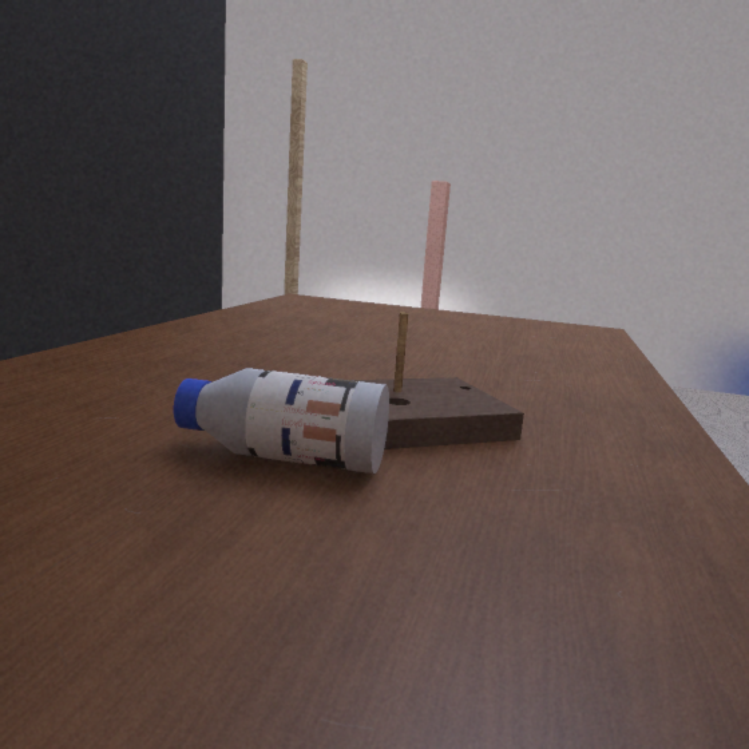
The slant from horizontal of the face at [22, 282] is 90°.
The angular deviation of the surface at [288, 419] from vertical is 16°.
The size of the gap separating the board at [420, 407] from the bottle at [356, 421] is 0.010 m.
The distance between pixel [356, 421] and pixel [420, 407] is 0.099 m.
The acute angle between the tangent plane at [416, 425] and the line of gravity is 2°.
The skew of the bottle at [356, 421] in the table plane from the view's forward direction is 80°.
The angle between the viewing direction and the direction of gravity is 76°.
